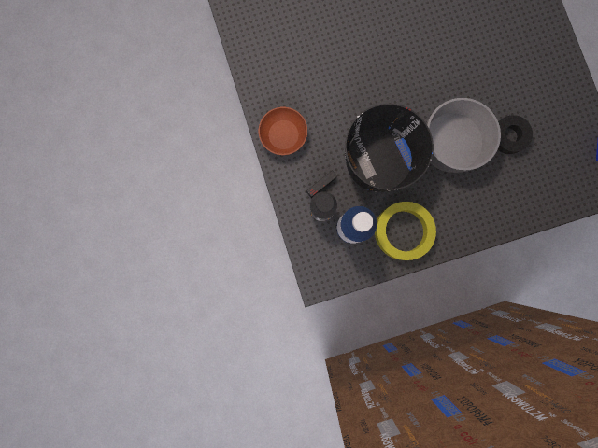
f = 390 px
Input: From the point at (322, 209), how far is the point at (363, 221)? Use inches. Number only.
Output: 3
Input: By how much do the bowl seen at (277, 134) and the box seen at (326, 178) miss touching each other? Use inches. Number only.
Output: 3
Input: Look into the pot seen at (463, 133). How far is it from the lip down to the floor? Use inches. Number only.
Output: 2
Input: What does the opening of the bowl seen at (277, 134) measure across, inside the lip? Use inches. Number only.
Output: 3
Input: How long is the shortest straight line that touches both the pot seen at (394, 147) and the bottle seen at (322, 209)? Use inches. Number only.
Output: 2
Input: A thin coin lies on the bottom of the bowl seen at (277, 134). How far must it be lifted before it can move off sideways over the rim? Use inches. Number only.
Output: 1
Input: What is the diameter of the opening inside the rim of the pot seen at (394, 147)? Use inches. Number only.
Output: 6
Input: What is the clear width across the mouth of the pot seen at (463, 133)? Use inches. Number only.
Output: 5
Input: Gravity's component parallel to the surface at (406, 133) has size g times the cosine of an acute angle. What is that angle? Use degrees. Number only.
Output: 10
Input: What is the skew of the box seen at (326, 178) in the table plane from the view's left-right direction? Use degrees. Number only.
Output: 39
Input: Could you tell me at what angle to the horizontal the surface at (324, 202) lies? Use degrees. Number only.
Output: 0
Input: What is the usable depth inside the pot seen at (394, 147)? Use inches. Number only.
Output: 3
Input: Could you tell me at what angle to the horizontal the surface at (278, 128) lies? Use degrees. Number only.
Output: 0
